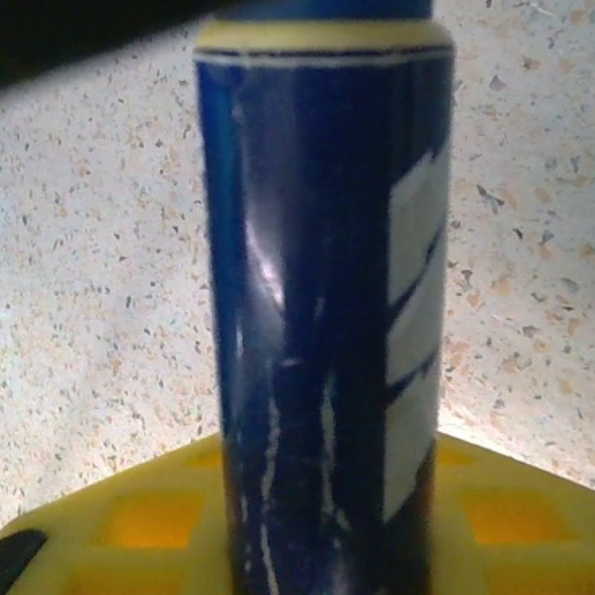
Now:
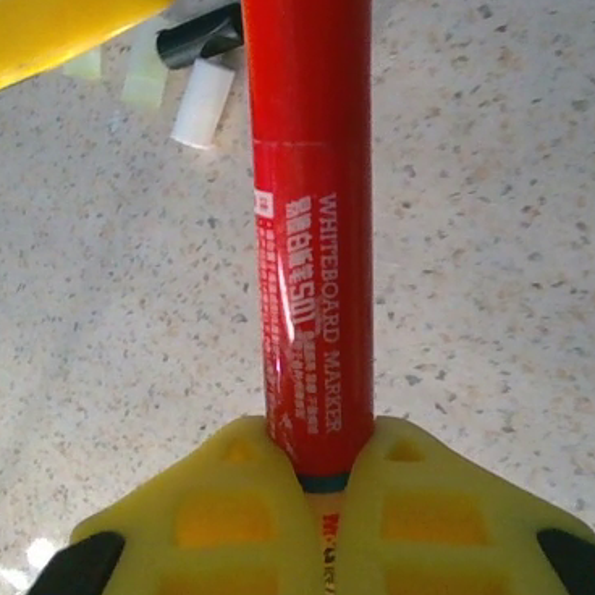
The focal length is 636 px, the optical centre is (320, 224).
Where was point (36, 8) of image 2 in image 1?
out of view
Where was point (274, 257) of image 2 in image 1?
moved
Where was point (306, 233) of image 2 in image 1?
moved
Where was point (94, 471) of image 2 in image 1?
hidden
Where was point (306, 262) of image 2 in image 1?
moved
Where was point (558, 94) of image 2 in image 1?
out of view
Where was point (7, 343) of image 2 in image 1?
[43, 317]
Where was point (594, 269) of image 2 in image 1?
out of view
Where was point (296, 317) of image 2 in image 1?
moved
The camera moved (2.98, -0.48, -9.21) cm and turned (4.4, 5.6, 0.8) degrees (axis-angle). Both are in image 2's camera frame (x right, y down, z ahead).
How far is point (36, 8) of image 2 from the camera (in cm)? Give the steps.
In image 1: out of view, so can't triangulate
Estimated depth ≈ 10.2 cm
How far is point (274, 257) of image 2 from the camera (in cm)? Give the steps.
In image 1: it moved, so can't triangulate
Estimated depth ≈ 7.5 cm
